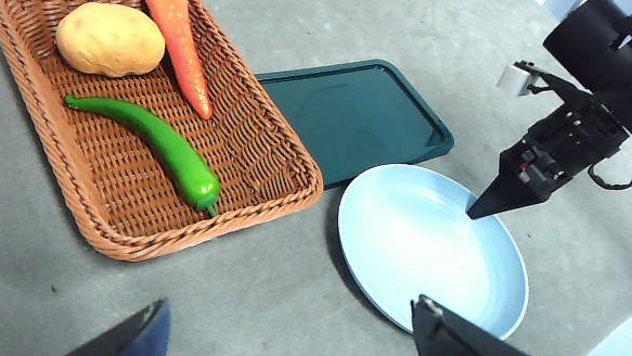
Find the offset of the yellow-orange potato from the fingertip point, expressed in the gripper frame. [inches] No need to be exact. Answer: 6 in to the left, then 2 in up, then 13 in forward
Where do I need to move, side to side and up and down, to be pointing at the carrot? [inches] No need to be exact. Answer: 4 in to the left, then 3 in up
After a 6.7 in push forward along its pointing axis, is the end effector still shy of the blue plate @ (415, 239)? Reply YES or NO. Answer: YES
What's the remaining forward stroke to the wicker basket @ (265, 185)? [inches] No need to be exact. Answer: ~12 in
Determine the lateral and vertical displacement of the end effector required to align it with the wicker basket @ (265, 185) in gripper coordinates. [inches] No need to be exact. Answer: 1 in to the left, then 2 in down
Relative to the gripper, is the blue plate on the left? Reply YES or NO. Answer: NO
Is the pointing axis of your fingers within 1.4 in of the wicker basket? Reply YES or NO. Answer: NO
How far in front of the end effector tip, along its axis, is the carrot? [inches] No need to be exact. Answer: ~15 in
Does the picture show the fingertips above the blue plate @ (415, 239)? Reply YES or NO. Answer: NO
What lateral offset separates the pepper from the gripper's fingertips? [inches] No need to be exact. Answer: 4 in to the left
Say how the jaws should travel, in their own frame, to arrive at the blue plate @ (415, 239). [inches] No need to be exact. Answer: 5 in to the right, then 5 in down, then 13 in forward
